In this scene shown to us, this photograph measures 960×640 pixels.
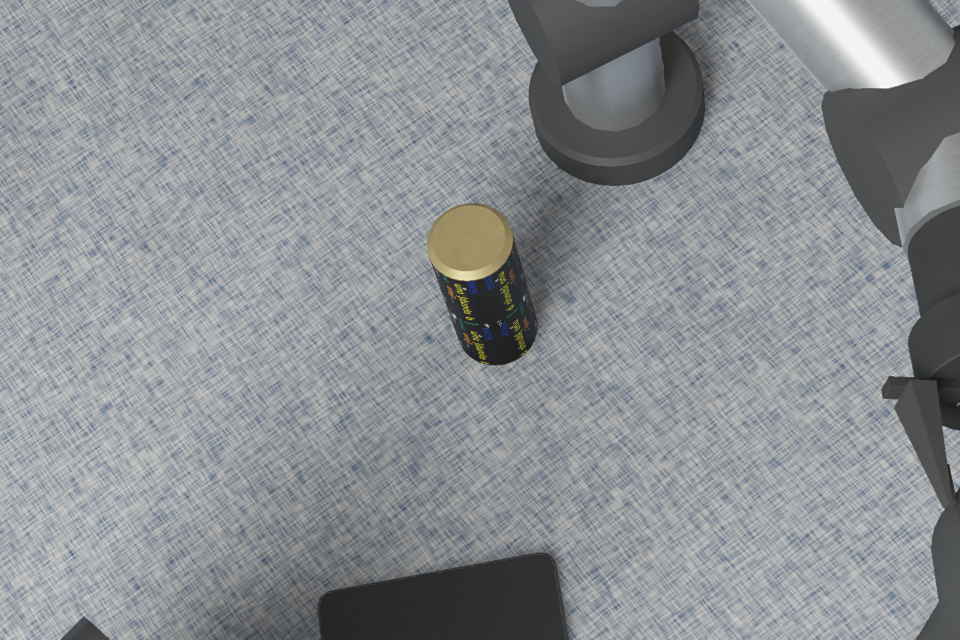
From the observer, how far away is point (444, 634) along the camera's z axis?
1.479 metres

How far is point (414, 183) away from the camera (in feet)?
5.343

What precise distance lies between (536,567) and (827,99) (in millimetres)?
402

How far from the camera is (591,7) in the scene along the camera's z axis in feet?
4.751

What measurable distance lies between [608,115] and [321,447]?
0.286 meters

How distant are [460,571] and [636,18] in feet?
1.179

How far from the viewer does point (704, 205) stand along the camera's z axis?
1590 millimetres

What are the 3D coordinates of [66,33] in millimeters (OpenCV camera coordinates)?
(-298, -206, 1723)

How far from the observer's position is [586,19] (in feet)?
4.757

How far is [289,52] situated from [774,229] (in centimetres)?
37.0

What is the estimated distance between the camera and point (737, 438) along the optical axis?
1516 mm

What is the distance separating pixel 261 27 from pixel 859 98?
0.620 m

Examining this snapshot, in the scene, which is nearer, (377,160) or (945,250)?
(945,250)

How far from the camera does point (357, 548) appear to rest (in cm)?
152.0

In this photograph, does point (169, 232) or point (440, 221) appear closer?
point (440, 221)

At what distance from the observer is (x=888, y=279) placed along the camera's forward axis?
154.8 cm

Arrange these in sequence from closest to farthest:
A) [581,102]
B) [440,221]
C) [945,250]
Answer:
1. [945,250]
2. [440,221]
3. [581,102]

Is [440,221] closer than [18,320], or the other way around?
[440,221]

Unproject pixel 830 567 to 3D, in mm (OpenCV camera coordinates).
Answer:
(215, 152, 1471)

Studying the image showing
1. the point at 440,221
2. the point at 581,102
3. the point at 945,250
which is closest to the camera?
the point at 945,250

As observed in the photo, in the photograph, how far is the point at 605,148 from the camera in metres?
1.579

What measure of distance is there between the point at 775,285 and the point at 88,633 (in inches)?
24.46

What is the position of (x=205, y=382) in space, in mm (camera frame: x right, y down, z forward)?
(-182, 41, 1586)
